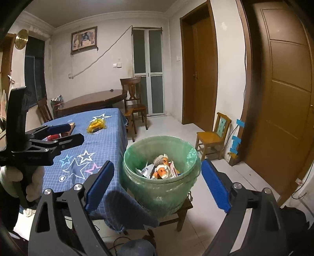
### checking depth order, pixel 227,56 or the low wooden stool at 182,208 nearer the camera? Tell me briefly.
Going with the low wooden stool at 182,208.

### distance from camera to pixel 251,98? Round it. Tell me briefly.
Its depth is about 3 ft.

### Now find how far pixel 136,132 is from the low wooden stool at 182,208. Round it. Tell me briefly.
That's roughly 6 ft.

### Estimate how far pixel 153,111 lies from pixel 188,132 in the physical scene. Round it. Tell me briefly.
I'd say 4 ft.

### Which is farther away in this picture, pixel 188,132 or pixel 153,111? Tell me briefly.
My answer is pixel 153,111.

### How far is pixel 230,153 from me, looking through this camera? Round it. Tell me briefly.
Its depth is about 4 ft.

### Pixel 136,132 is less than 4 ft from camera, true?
No

